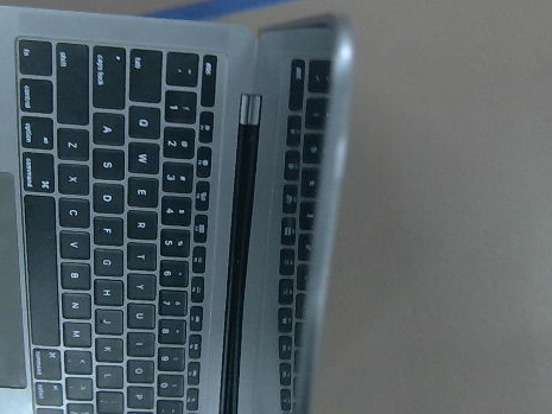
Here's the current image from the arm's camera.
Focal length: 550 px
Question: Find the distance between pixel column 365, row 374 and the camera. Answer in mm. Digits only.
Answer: 381

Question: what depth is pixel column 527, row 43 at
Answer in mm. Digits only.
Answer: 320

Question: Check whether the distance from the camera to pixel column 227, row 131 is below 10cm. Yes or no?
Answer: no

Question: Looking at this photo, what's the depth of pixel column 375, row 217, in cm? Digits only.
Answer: 34.5

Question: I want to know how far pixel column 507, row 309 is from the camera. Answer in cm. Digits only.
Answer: 37.5

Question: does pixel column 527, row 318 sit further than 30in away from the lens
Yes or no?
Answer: no

